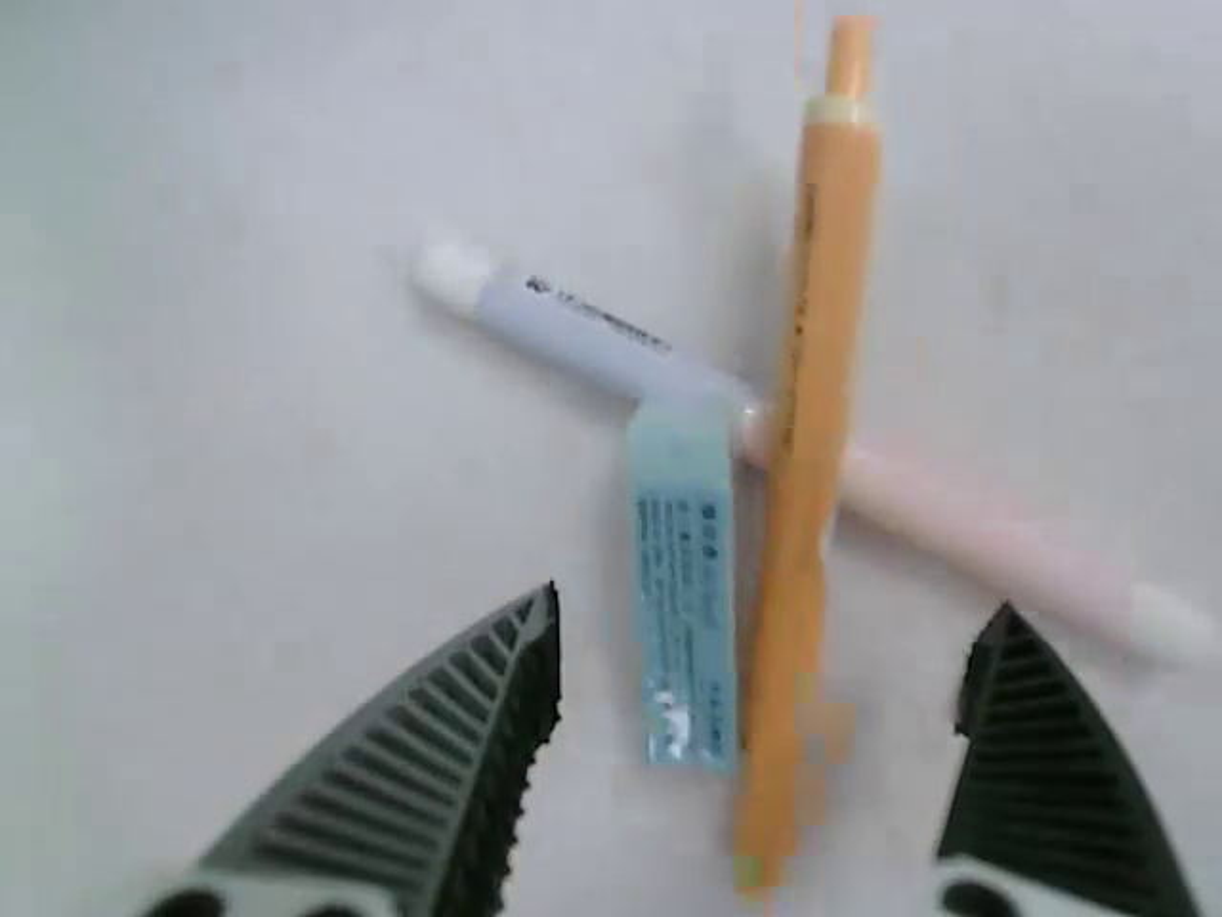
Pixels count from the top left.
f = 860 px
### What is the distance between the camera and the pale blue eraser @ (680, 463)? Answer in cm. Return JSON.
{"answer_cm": 14.8}

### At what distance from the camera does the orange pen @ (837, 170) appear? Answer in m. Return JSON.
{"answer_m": 0.140}

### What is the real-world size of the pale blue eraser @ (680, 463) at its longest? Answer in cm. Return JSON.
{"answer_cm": 6.7}

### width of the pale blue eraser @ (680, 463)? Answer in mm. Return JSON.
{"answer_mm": 17}

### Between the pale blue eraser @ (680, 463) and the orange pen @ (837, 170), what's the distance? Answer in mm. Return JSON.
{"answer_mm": 54}

